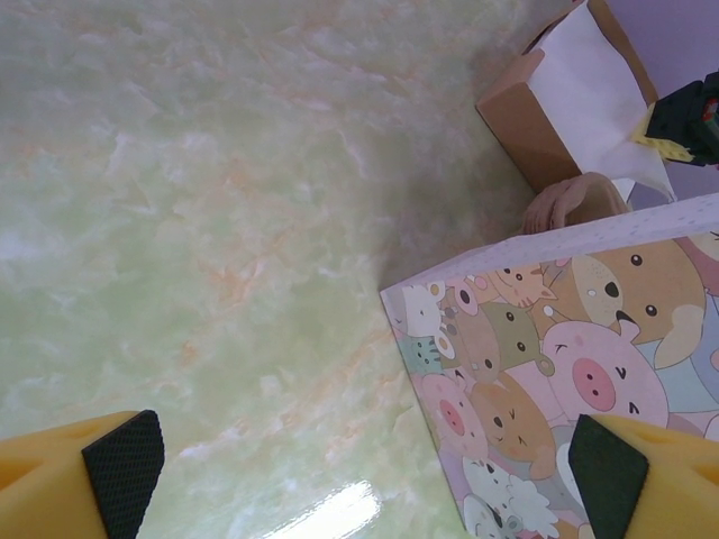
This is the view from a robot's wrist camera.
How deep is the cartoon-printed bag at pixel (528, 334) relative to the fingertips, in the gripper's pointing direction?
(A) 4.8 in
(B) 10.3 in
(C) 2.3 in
A

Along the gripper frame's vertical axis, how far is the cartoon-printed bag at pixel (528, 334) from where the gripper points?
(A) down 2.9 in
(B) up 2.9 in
A

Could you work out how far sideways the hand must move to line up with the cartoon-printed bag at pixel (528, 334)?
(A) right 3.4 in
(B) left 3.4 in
A

